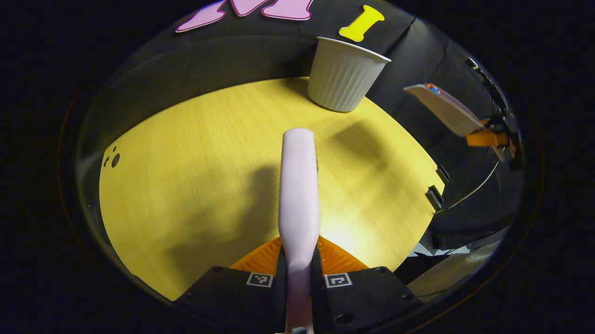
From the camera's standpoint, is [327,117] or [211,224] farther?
[327,117]

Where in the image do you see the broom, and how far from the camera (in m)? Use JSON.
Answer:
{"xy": [299, 195], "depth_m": 0.099}

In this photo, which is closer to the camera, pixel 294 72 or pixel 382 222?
pixel 382 222

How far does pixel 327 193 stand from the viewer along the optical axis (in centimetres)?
19.8

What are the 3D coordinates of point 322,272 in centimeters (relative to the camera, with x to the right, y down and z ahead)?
(1.5, 7.0, 6.7)

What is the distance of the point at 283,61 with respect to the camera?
0.861 feet

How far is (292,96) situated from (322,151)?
0.17 metres

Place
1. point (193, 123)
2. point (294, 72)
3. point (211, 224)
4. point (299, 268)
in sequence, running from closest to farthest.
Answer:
1. point (299, 268)
2. point (211, 224)
3. point (193, 123)
4. point (294, 72)

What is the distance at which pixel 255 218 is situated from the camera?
16.6cm

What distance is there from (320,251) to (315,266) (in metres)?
0.02

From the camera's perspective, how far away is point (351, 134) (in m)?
0.26

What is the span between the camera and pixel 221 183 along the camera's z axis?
0.583 ft

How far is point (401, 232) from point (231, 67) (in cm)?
47.3

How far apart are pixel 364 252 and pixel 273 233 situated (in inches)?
5.14

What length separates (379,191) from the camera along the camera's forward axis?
215mm

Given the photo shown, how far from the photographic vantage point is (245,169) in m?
0.19

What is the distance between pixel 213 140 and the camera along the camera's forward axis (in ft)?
0.68

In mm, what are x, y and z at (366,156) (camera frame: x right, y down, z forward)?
(126, -28, 244)
